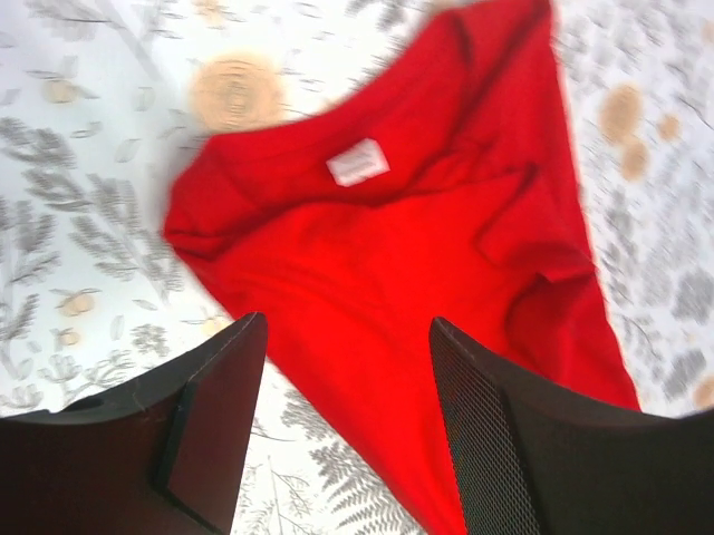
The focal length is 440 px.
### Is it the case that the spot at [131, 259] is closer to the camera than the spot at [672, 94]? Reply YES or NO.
YES

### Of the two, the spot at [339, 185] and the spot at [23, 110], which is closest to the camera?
The spot at [23, 110]

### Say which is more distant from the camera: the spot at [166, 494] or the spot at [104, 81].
The spot at [104, 81]

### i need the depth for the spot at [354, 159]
22.7 cm

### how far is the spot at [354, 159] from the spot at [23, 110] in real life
14.8 cm

